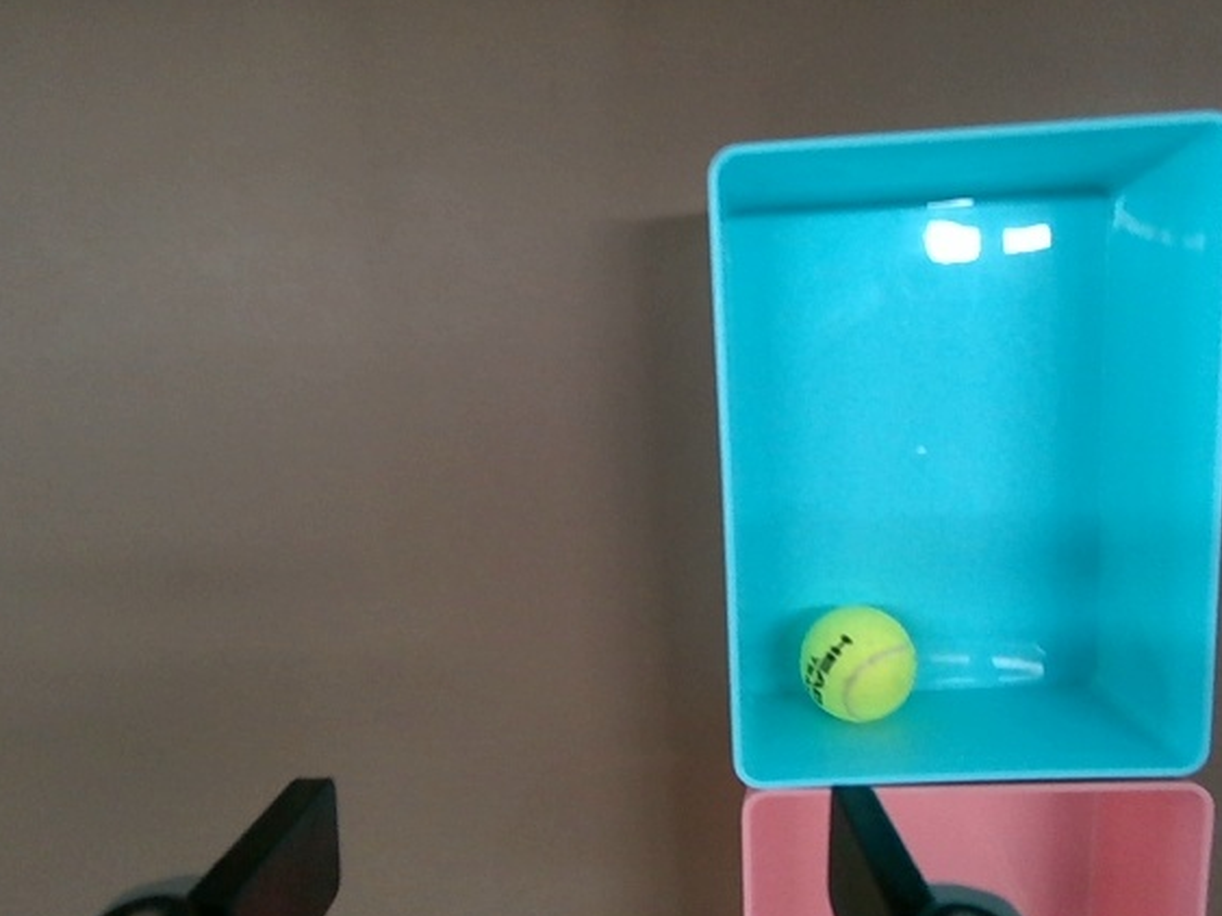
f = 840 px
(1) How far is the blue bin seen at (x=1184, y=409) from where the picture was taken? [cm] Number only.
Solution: 41.3
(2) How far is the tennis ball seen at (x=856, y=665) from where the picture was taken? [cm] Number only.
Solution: 47.2
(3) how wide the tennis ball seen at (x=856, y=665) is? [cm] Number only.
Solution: 6.7
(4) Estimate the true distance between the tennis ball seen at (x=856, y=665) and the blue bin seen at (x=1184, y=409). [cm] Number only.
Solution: 21.1
